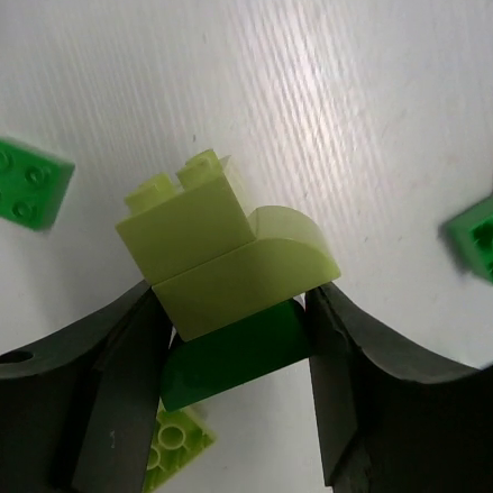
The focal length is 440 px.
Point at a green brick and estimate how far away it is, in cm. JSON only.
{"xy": [23, 181], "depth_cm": 18.7}
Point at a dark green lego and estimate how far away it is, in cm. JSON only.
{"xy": [264, 341], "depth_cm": 12.5}
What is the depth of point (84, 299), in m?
0.218
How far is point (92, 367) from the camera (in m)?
0.075
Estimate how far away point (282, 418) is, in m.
0.235
